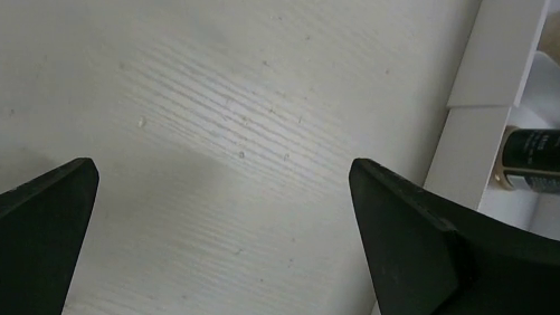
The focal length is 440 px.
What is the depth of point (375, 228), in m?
0.124
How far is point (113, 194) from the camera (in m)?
0.185
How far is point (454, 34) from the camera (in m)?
0.270
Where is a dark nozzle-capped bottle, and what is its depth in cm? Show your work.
Location: (548, 161)
Edges: (546, 192), (548, 129)
Span in pixels = √((548 − 546)² + (192 − 129)²) = 63 px
Physical span ≈ 3.5 cm
Distance from the camera = focal length × physical span ÷ span in pixels = 440 × 3.5 ÷ 63 = 24.4 cm
